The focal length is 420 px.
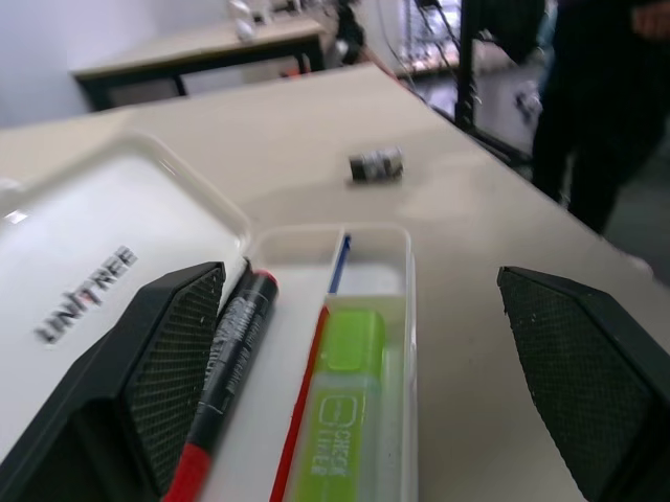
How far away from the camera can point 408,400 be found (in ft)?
0.50

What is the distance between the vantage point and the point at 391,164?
1.042 ft

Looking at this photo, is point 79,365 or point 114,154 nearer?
point 79,365

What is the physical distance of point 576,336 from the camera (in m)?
0.07

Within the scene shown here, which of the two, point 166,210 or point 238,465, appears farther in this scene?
point 166,210

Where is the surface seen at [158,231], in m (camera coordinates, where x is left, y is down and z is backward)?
(0.085, -0.010, -0.198)

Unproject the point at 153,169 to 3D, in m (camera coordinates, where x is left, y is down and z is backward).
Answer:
(0.095, -0.043, -0.216)

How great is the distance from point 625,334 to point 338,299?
0.14 meters

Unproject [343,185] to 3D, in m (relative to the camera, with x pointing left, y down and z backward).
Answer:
(-0.007, -0.051, -0.318)

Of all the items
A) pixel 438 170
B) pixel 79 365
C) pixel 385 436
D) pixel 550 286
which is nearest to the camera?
pixel 79 365

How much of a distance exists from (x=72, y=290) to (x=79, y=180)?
0.181 feet

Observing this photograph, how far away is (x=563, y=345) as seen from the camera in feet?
0.25

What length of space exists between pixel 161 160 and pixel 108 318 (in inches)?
3.84

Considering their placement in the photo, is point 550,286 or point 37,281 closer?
point 550,286

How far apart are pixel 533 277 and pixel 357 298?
0.11 metres

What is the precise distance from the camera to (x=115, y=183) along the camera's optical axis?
194 millimetres

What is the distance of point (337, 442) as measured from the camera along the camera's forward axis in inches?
5.20

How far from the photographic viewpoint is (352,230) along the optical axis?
25.4 cm

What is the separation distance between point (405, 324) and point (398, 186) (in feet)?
0.49

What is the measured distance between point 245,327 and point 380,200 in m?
0.15

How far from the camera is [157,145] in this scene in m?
0.22

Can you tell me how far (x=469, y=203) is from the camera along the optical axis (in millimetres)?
271

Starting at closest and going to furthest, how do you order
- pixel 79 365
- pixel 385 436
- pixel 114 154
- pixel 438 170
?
pixel 79 365 → pixel 385 436 → pixel 114 154 → pixel 438 170
